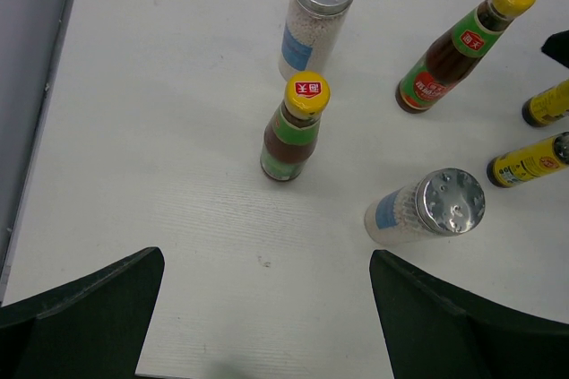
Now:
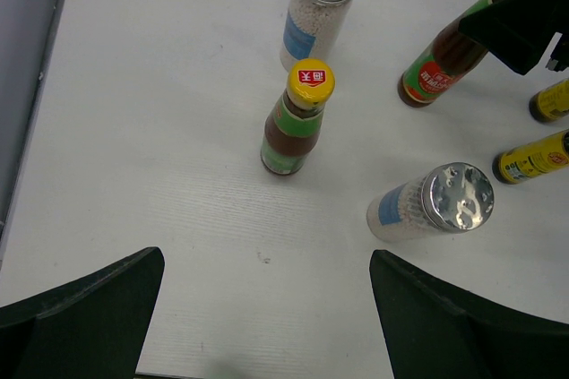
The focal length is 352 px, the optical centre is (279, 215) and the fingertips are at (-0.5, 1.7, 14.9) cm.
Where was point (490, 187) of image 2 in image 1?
[481, 192]
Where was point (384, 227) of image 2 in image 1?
[381, 230]
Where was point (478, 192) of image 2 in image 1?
[470, 196]
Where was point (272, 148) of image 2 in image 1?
[272, 155]
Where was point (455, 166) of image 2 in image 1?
[448, 171]
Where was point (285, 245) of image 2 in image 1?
[285, 249]
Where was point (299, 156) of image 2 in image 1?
[298, 163]
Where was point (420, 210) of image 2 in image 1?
[415, 214]
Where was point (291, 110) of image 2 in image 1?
[289, 120]
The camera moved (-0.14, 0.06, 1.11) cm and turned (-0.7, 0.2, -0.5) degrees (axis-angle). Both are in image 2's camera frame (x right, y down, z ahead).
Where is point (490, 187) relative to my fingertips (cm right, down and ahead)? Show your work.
Match in image 1: (481, 192)
Lens distortion: small
Corrected for the turn = (481, 192) rotated by (0.7, -0.2, 0.5) degrees = (480, 189)
Shift in x = 480 - 490 = -10 px
Pixels from centre = 480 - 279 = 201 px
Depth = (focal length * move right - pixels from centre * move ahead) / shift = (352 * (-0.14) - 201 * 1.11) / (-10) = (-49.28 - 223.11) / (-10) = -272.39 / (-10) = 27.2 cm
Right of the camera: about 16.5 cm
Down from the camera: about -2.2 cm
From the fingertips = (right, down, depth) - fingertips = (16.5, -2.2, 27.2) - (-0.5, 1.7, 14.9) = (17.0, -3.9, 12.3) cm
Between the fingers? no
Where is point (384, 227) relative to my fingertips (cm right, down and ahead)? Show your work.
Match in image 1: (381, 230)
Lens distortion: small
Corrected for the turn = (381, 230) rotated by (0.7, -0.2, 0.5) degrees = (380, 227)
Shift in x = 380 - 384 = -4 px, too small to triangulate
Depth by eye: about 37.4 cm
Right of the camera = (x - centre x) * depth / focal length = (384 - 279) * 37.4 / 352 = 11.2 cm
Down from the camera = (y - centre y) * depth / focal length = (227 - 215) * 37.4 / 352 = 1.3 cm
From the fingertips = (right, down, depth) - fingertips = (11.2, 1.3, 37.4) - (-0.5, 1.7, 14.9) = (11.7, -0.4, 22.5) cm
Between the fingers? no
